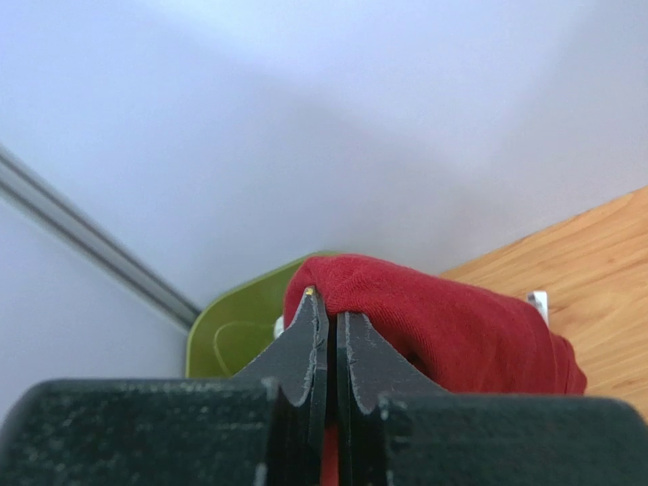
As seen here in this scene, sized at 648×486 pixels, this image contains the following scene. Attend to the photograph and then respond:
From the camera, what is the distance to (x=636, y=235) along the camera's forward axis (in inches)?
24.55

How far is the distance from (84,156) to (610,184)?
2.333ft

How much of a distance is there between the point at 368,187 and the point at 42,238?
0.38 metres

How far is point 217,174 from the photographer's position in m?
0.52

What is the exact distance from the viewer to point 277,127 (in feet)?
1.61

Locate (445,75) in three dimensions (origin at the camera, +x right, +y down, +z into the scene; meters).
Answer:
(0.135, -0.184, 0.480)

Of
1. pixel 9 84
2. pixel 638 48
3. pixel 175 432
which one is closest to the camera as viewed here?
pixel 175 432

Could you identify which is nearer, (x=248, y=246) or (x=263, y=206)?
(x=263, y=206)

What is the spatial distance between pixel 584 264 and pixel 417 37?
419 mm

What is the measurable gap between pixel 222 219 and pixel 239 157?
9.7 cm

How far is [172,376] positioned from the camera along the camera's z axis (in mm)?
598

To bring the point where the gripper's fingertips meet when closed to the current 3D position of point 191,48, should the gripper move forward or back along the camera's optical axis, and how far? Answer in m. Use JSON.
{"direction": "forward", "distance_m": 0.267}

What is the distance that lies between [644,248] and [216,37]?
24.59 inches

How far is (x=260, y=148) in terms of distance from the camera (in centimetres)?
50.5

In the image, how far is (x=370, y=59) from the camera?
1.489 feet

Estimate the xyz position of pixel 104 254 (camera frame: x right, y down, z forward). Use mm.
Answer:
(-270, 15, 545)

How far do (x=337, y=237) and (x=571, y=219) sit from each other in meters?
0.38

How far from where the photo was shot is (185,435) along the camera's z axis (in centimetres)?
3.1

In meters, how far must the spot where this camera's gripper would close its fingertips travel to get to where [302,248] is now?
0.48

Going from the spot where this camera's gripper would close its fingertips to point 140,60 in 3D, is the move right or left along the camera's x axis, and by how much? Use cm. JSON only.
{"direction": "left", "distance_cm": 17.6}

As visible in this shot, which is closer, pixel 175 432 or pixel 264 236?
pixel 175 432

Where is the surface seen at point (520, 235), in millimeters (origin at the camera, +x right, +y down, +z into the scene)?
(316, -11, 694)

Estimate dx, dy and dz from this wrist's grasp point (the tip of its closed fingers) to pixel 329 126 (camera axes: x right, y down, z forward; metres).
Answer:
(0.003, -0.153, 0.351)

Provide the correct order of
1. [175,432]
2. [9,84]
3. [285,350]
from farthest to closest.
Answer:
[9,84] > [285,350] > [175,432]

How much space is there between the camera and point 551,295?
0.62 m

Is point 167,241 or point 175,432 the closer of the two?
point 175,432

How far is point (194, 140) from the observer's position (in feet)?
1.59
